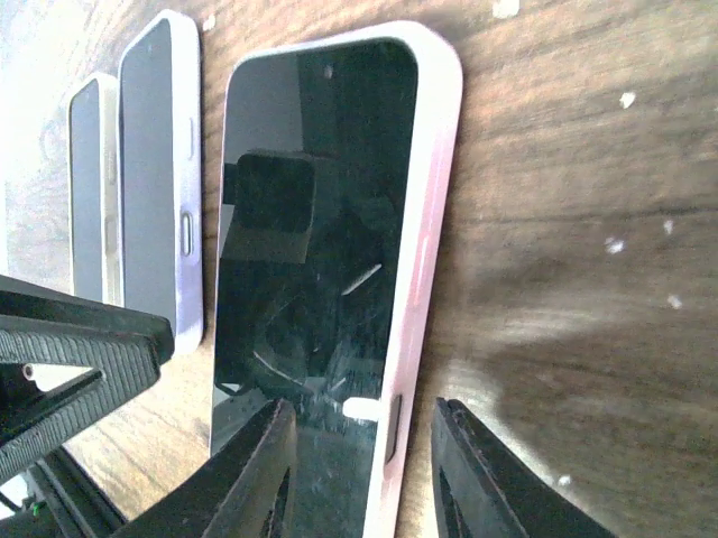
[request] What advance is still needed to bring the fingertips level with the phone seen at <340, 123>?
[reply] approximately 4.4 cm
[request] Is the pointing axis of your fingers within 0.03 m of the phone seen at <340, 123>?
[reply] no
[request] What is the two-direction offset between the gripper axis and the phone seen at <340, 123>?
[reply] left: 0.6 cm, up: 5.8 cm
